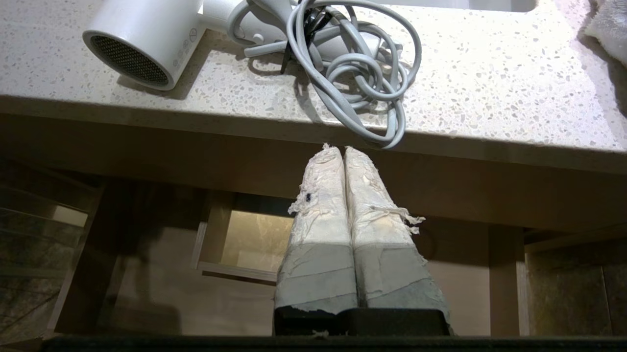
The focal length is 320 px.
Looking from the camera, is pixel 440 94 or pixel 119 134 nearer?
pixel 440 94

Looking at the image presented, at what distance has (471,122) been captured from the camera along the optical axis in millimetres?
243

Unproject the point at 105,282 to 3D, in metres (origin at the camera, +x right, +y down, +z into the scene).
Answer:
(-0.490, 0.249, 0.730)

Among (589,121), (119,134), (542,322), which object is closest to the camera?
(589,121)

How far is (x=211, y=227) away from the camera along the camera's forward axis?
27.08 inches

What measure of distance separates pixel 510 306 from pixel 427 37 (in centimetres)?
58.5

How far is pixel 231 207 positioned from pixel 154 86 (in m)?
0.57

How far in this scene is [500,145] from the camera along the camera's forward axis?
0.805 feet

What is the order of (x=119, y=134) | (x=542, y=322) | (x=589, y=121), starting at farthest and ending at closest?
(x=542, y=322)
(x=119, y=134)
(x=589, y=121)

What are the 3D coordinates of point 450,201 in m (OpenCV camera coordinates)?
(0.180, 0.033, 0.419)

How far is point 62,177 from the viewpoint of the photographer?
652 mm

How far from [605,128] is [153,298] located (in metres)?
0.84

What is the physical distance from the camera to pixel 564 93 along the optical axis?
9.77 inches

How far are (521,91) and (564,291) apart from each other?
593 millimetres

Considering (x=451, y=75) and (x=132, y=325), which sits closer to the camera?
(x=451, y=75)

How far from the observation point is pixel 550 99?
247 millimetres

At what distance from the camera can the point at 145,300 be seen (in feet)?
2.39

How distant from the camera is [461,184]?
35.3cm

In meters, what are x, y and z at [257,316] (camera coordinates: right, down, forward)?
(-0.130, 0.316, 0.705)

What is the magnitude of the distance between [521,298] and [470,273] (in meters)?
0.12

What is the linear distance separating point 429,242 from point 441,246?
29 mm

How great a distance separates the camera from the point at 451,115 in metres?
0.24

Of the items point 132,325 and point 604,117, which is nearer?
point 604,117
